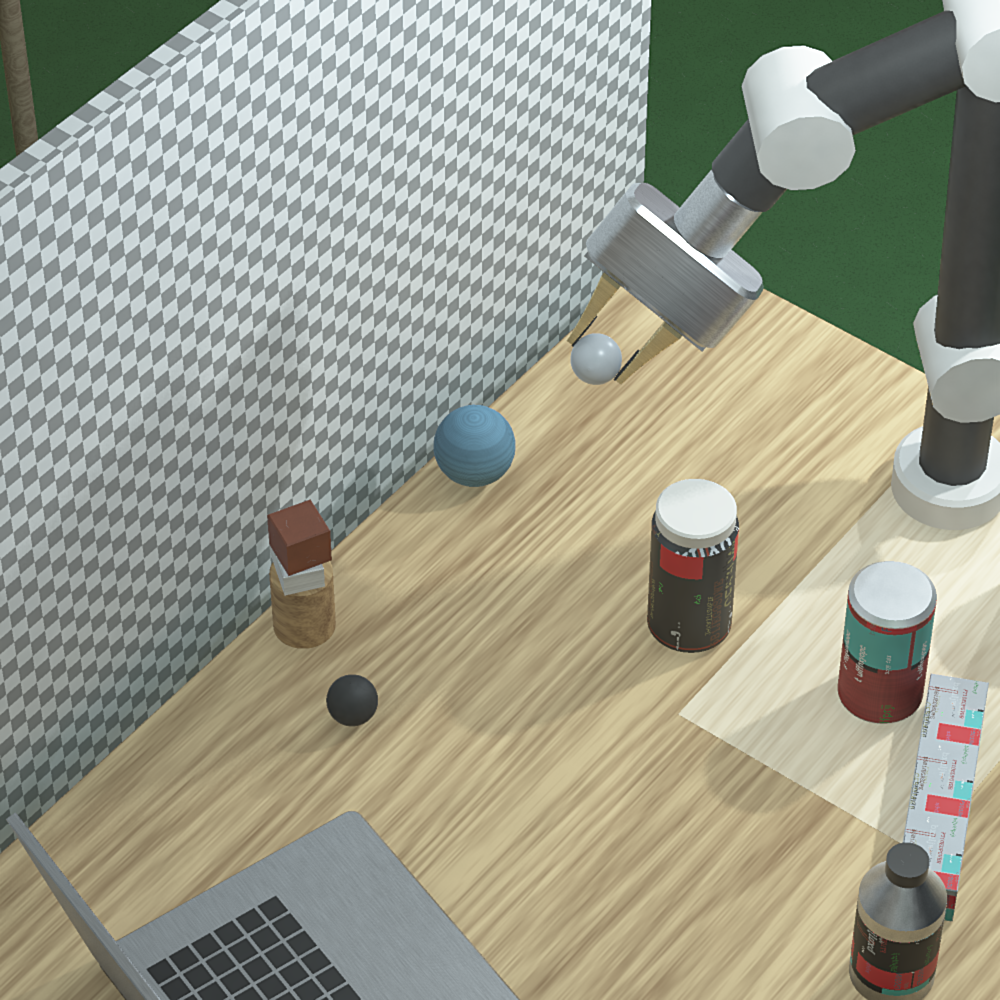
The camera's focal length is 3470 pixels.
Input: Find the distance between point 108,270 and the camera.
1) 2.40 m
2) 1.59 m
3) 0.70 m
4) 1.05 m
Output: 1
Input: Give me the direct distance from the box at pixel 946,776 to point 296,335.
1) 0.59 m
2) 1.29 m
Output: 1
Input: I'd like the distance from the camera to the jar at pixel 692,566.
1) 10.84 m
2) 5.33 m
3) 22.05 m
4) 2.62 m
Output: 4
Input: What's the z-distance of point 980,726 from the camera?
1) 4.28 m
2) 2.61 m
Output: 2
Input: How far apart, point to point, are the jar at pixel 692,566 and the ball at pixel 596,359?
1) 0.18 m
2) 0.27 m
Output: 1
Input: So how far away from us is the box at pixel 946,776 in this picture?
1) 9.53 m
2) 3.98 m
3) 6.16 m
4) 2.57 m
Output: 4
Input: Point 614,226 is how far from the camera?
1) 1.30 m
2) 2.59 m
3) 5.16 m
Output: 2
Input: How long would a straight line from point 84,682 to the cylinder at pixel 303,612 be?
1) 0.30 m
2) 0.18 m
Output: 2
